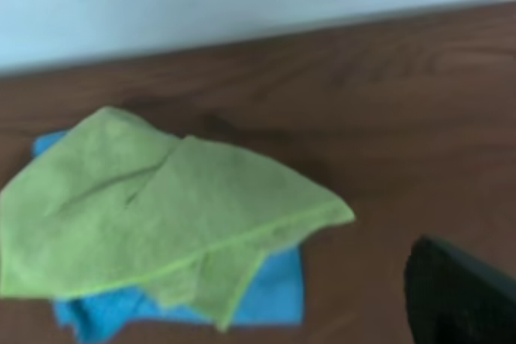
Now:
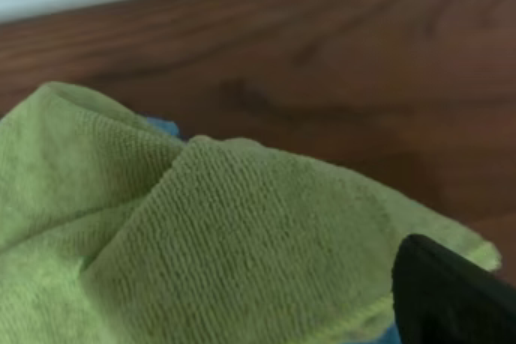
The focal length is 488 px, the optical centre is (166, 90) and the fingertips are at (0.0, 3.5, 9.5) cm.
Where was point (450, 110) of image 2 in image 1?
[347, 134]
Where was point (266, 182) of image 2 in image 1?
[221, 162]
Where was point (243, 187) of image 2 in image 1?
[209, 164]
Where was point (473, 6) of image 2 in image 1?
[369, 67]
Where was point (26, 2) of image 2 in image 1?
[79, 54]
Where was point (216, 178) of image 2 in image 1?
[197, 159]
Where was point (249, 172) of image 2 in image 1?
[213, 157]
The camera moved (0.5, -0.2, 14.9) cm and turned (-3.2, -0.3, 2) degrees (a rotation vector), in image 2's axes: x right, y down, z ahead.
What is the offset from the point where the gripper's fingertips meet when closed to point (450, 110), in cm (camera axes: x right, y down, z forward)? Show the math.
Same point in image 1: (347, 134)
Lens distortion: small
With the camera's turn undone = (347, 134) rotated by (3.2, 0.3, -2) degrees = (350, 100)
Shift in x = 350 - 450 = -100 px
Pixels from centre = 350 - 166 = 184 px
Depth = (focal length * move right - pixels from centre * move ahead) / shift = (488 * 0.5 - 184 * 14.9) / (-100) = (244 - 2741.6) / (-100) = -2497.6 / (-100) = 25.0 cm
Right of the camera ≈ 14.7 cm
Down from the camera ≈ 1.0 cm
Offset = (right, down, depth) - fingertips = (14.7, 1.0, 25.0) - (0.0, 3.5, 9.5) = (14.7, -2.5, 15.5) cm
Between the fingers? no
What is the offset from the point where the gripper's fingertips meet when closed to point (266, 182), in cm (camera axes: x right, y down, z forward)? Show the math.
Same point in image 1: (221, 162)
Lens distortion: small
With the camera's turn undone = (221, 162) rotated by (3.2, 0.3, -2) degrees = (225, 132)
Shift in y = 132 - 182 = -50 px
Pixels from centre = 132 - 90 = 42 px
Depth = (focal length * move down - pixels from centre * move ahead) / shift = (488 * (-0.2) - 42 * 14.9) / (-50) = (-97.6 - 625.8) / (-50) = -723.4 / (-50) = 14.5 cm
Right of the camera = (x - centre x) * depth / focal length = (266 - 166) * 14.5 / 488 = 3.0 cm
Down from the camera = (y - centre y) * depth / focal length = (182 - 90) * 14.5 / 488 = 2.7 cm
Offset = (right, down, depth) - fingertips = (3.0, 2.7, 14.5) - (0.0, 3.5, 9.5) = (3.0, -0.8, 5.0) cm
Between the fingers? no
